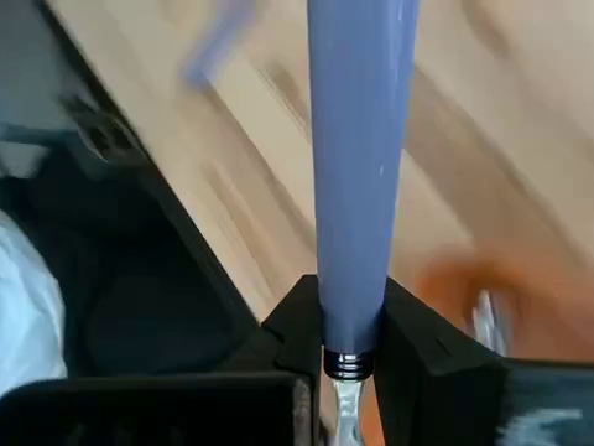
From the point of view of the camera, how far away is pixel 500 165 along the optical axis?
242 millimetres

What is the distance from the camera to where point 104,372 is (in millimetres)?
570

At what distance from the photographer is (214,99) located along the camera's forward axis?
33.8 centimetres

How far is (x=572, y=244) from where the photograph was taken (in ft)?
0.75

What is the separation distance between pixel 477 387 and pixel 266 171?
28.6 centimetres

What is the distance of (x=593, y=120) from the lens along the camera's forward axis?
21.7cm

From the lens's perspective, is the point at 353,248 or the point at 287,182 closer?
the point at 353,248

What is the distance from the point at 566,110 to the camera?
22.3 centimetres

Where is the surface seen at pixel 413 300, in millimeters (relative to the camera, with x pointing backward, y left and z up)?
(-86, -25, -17)

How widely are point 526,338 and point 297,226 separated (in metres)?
0.17

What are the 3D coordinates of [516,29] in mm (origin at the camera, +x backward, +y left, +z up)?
(-228, -127, 112)

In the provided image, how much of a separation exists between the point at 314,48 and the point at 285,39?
26.1cm

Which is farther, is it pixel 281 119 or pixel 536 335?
pixel 281 119

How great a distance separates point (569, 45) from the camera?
0.22 m

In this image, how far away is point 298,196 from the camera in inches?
12.31

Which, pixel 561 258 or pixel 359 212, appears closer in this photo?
pixel 359 212

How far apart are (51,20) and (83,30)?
5.7cm

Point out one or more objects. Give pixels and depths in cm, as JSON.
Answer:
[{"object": "lavender handle", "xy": [354, 161], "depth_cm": 6.8}]
